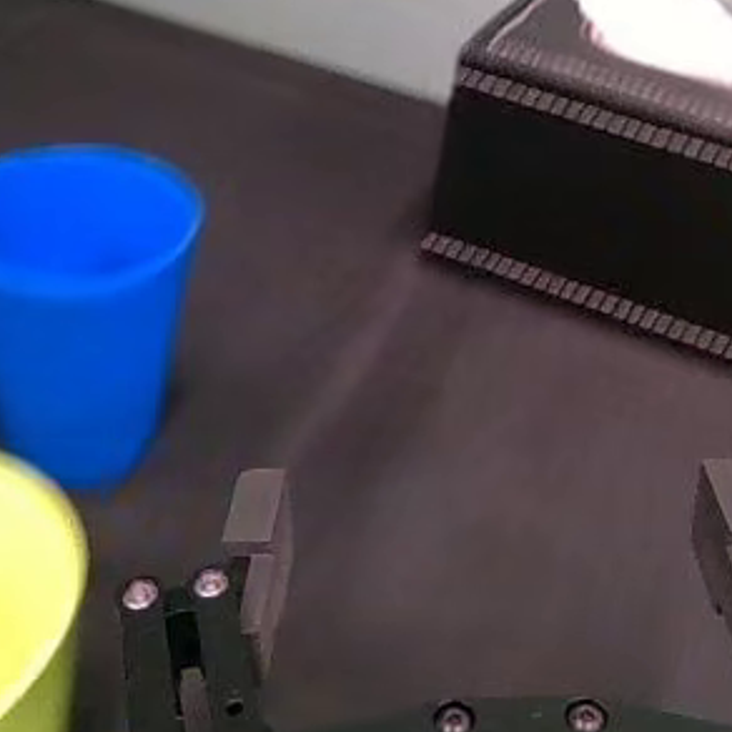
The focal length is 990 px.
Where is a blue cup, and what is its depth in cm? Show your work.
Position in the image: (66, 244)
Edge pixels: (17, 453), (85, 147)
Size in pixels = sqrt((85 - 17)^2 + (453 - 147)^2) = 313 px
Physical size ≈ 8.7 cm
Distance from the camera = focal length * physical size / size in pixels = 990 * 8.7 / 313 = 27.5 cm
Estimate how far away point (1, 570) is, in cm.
17.3
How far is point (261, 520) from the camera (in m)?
0.167
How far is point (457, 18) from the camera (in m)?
0.782
